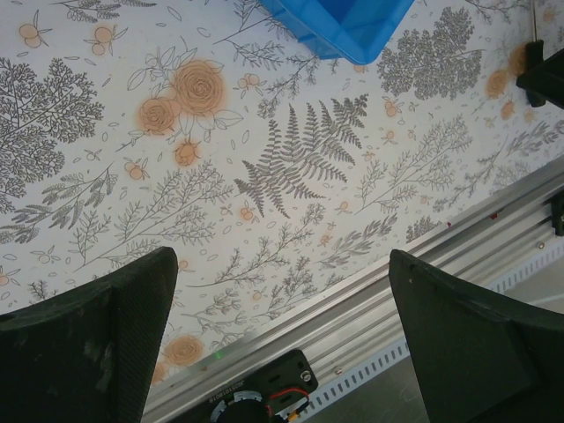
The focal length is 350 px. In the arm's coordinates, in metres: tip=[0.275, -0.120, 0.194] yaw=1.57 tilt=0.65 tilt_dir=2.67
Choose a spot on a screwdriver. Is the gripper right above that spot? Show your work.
Screwdriver: pixel (533, 48)
Going straight down, the gripper lands at: (217, 175)
Error right in the picture ≈ 0.358 m
Error up in the picture ≈ 0.120 m
Picture right, in the arm's axes = (cos(yaw), sin(yaw)) = (cos(1.57), sin(1.57)) = (0.001, 1.000)
Picture up, in the arm's axes = (-sin(yaw), cos(yaw)) = (-1.000, 0.001)
Move = error right × picture right + error up × picture up = 0.358 × (0.001, 1.000) + 0.120 × (-1.000, 0.001) = (-0.120, 0.358) m
Goal = tip + move = (0.275, -0.120) + (-0.120, 0.358) = (0.155, 0.238) m
Length of the move = √((-0.120)² + 0.358²) = 0.378 m
Lined up (within 0.02 m)? 0.378 ≥ 0.02, so no
